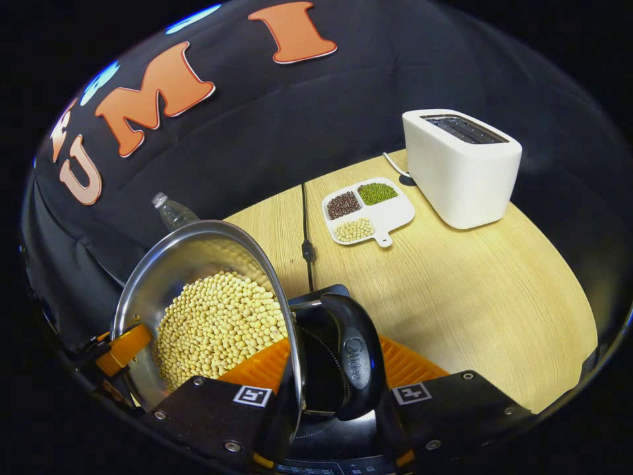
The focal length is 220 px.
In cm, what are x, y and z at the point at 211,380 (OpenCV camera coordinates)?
(-4.5, 6.6, 6.1)

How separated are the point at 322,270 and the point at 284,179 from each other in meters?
0.358

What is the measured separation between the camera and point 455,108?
17.23 inches

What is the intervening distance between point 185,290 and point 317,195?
35.9 cm

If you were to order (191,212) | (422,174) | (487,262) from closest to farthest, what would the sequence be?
(487,262), (422,174), (191,212)

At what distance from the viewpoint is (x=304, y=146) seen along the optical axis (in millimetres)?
507

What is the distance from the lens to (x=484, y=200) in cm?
21.3

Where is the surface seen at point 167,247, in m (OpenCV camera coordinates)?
(-0.171, 0.012, 0.199)

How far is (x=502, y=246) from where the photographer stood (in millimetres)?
223

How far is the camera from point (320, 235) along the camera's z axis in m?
0.388

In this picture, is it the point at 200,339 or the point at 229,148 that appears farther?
the point at 229,148

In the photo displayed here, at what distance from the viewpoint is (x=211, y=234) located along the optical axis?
0.185 m

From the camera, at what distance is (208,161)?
0.477m

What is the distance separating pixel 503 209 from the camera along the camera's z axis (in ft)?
0.728

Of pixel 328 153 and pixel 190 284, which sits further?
pixel 328 153

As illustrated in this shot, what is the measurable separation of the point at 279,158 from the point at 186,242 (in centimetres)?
40.5

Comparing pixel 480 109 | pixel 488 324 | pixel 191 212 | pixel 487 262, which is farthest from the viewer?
pixel 480 109

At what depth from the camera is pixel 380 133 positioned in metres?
0.506

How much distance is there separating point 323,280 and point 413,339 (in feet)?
0.542

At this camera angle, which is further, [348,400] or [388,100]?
[388,100]

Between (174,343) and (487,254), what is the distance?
426mm

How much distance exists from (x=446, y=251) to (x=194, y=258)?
32.9cm

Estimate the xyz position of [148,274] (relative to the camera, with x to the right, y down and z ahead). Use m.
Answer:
(-0.207, 0.049, 0.196)
